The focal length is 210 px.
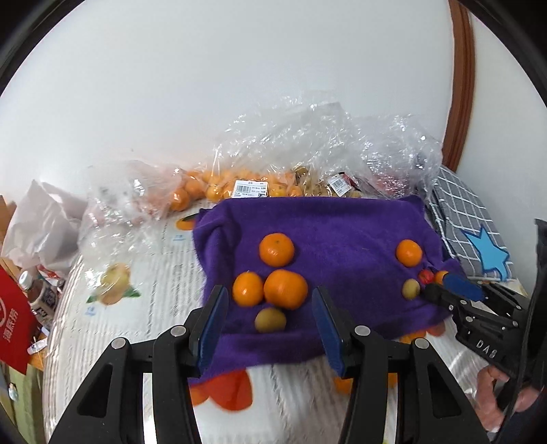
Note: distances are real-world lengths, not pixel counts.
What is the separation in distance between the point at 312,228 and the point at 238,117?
0.234m

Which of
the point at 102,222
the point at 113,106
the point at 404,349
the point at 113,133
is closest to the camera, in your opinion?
the point at 404,349

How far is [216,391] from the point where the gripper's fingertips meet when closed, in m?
0.112

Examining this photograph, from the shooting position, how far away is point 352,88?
0.350 meters

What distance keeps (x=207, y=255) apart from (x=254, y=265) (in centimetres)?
5.9

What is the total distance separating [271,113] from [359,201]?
220mm

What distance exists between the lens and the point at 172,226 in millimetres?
306

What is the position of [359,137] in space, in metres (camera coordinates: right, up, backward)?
(0.173, 0.192, -0.347)

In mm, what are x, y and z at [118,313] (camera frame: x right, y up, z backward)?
(-180, -90, -189)

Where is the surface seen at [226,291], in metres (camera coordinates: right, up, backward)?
(-0.023, -0.029, -0.108)

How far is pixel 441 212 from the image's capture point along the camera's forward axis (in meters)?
0.308

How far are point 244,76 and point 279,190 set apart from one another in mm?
236

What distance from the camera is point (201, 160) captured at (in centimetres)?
38.6

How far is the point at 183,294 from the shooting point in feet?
0.723

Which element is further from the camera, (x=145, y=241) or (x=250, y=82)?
(x=250, y=82)

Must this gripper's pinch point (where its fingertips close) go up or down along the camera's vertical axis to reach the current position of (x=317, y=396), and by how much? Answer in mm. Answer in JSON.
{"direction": "down", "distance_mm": 107}

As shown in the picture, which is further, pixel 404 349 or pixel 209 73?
pixel 209 73

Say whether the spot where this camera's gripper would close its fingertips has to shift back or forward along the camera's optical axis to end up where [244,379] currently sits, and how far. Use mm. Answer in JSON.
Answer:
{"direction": "forward", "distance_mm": 26}

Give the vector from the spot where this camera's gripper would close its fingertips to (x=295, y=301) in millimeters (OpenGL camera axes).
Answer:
(24, -25, -59)

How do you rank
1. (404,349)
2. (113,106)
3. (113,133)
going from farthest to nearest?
1. (113,133)
2. (113,106)
3. (404,349)

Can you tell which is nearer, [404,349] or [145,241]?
[404,349]

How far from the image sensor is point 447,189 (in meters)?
0.337

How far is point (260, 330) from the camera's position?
0.580 feet

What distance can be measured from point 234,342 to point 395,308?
0.183 metres

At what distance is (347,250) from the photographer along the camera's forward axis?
0.275 metres

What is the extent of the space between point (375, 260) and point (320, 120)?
281 millimetres

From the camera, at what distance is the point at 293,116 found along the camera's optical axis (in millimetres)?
349
